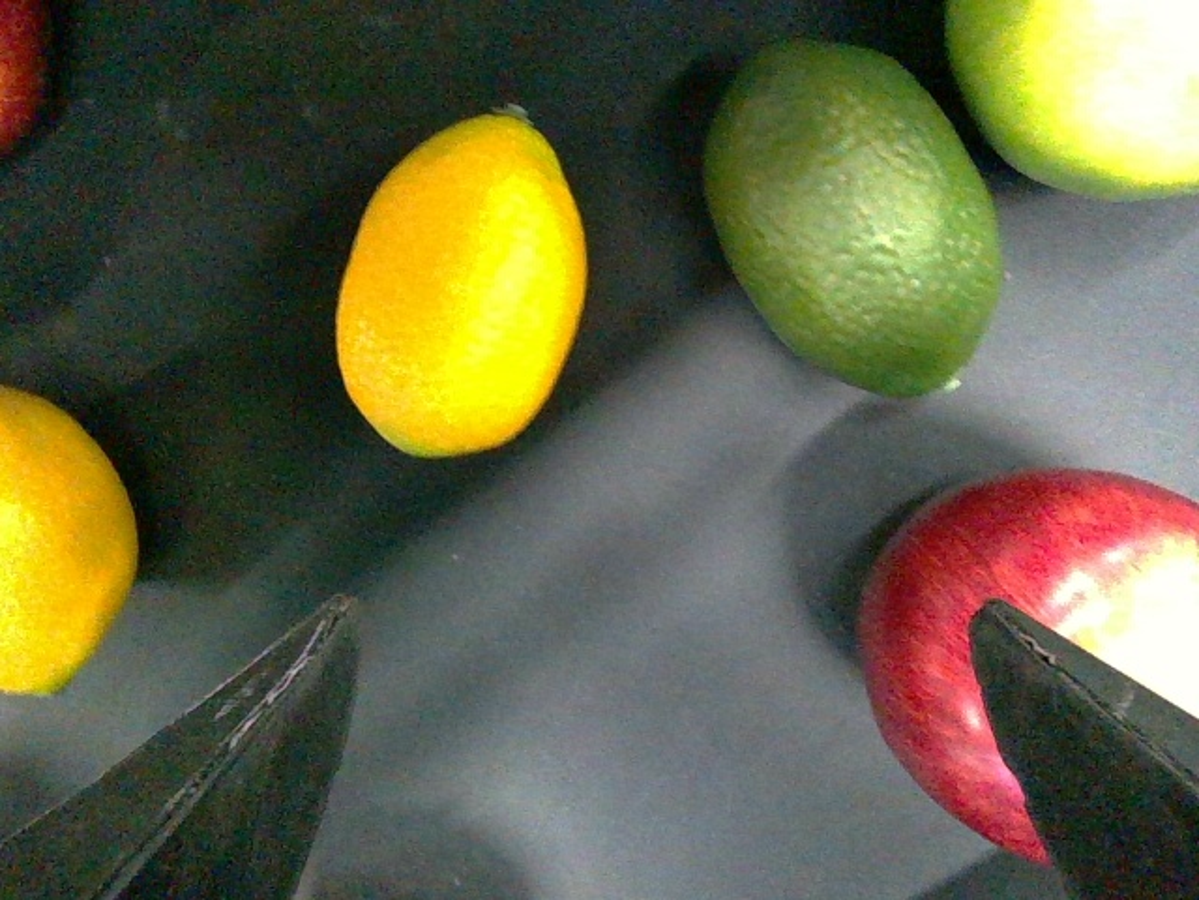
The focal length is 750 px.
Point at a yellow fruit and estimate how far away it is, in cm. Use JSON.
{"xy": [57, 544], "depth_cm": 19.6}
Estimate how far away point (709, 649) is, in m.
0.216
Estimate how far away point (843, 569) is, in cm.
20.7
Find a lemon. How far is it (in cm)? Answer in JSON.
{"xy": [463, 282], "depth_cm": 16.3}
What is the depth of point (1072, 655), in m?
0.085
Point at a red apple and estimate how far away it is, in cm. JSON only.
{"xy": [941, 647], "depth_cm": 15.7}
